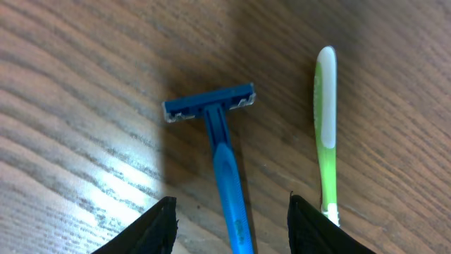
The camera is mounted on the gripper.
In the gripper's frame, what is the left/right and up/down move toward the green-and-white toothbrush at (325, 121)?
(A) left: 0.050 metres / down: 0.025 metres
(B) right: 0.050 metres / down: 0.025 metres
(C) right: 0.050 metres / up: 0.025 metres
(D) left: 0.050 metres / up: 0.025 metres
C
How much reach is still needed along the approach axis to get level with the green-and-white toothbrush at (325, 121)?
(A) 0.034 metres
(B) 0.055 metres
A
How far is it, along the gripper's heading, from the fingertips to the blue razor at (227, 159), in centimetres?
1.5 centimetres
